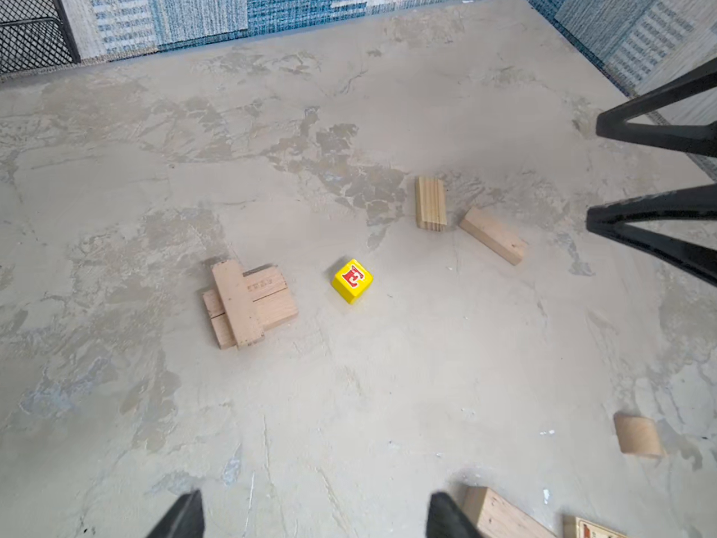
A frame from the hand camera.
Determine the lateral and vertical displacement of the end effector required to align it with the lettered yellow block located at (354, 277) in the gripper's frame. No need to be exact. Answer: 4 centimeters to the right, then 9 centimeters down
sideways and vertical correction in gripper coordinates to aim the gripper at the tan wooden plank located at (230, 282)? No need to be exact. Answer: 7 centimeters to the left, then 8 centimeters down
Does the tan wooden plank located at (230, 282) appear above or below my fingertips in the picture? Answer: above
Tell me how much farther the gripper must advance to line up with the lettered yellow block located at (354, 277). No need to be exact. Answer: 26 centimeters
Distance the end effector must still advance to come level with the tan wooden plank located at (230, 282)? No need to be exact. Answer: 23 centimeters
